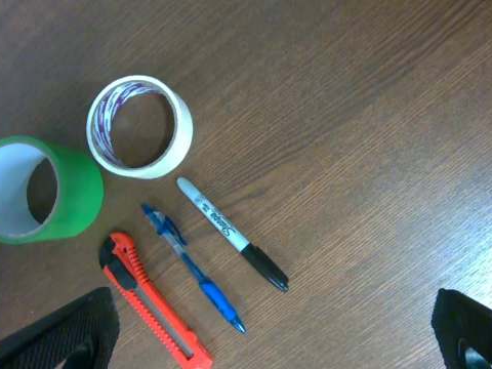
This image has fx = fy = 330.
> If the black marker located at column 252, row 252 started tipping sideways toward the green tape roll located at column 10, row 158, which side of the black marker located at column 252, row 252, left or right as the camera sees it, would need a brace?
left
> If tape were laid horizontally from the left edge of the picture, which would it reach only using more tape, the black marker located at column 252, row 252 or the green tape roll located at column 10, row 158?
the black marker
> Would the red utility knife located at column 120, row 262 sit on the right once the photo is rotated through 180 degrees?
yes
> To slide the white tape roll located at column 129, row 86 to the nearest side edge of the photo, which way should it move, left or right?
left
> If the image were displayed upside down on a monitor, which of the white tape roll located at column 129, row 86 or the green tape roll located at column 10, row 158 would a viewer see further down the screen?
the white tape roll
